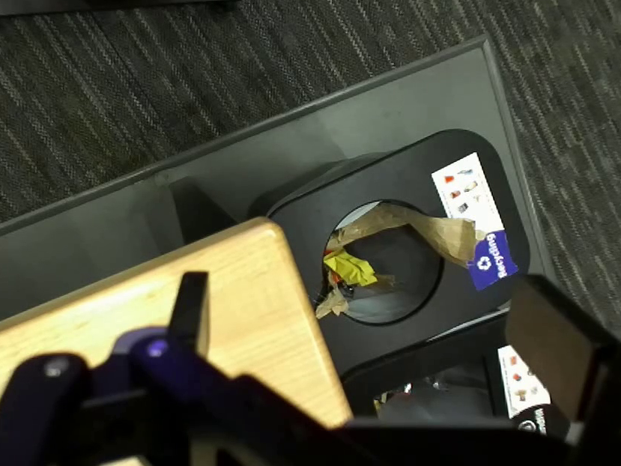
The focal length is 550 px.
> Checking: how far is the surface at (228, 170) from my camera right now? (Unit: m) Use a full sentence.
The depth at the surface at (228, 170) is 1.31 m.
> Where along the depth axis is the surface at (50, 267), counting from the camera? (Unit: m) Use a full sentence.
Relative to the camera, the surface at (50, 267) sits at a depth of 1.22 m.
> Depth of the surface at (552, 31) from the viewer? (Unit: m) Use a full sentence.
The depth at the surface at (552, 31) is 1.50 m.
